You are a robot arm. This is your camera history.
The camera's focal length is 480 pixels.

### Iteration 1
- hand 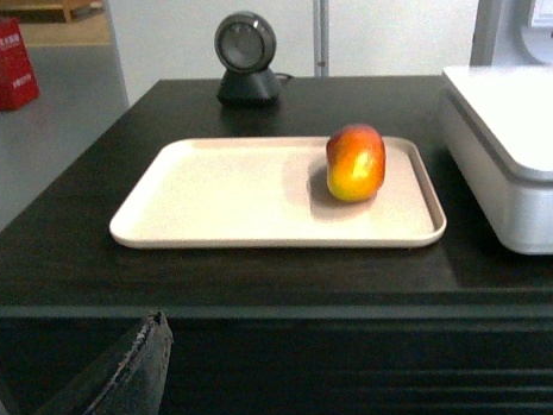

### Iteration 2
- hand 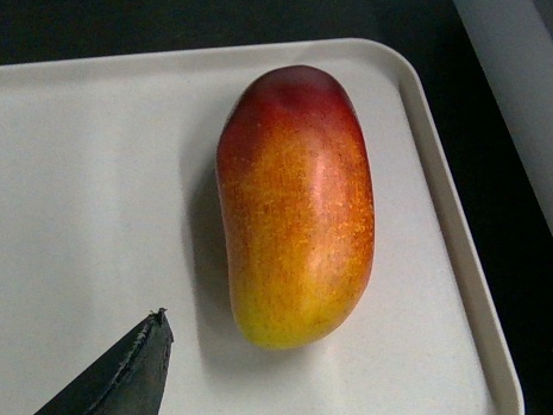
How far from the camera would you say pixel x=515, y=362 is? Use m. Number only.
0.184
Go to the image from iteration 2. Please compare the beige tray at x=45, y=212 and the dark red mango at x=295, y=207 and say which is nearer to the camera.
dark red mango
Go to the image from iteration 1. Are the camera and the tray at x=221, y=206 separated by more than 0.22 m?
yes
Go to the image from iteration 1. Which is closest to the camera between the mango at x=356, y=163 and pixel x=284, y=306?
pixel x=284, y=306
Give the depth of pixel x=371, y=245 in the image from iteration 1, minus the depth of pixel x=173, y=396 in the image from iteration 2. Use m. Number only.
0.216
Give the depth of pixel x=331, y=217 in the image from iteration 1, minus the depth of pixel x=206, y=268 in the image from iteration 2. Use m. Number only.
0.243
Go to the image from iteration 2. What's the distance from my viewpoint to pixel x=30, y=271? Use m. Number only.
0.211
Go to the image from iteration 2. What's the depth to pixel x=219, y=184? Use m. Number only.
0.177
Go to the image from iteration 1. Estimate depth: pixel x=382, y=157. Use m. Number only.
0.462
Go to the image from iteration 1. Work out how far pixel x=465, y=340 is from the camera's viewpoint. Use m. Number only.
0.365
